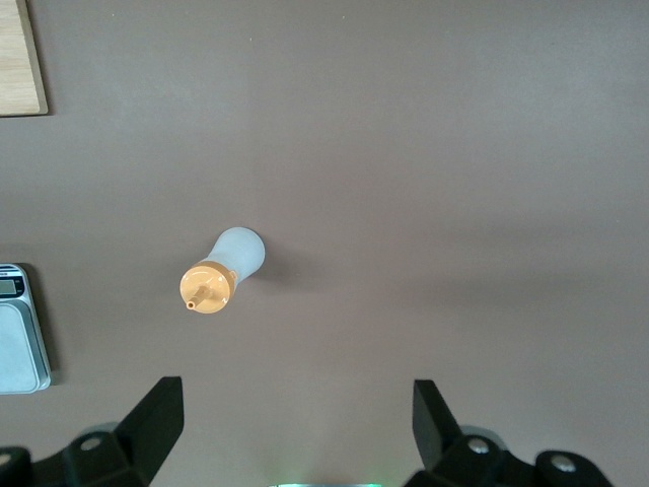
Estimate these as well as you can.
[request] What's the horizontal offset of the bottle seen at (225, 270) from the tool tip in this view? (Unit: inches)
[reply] 3.7 in left
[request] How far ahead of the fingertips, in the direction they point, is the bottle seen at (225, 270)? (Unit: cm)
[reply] Approximately 25.1 cm
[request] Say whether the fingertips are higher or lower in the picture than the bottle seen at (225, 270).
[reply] Lower
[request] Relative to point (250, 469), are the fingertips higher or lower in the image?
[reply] Higher
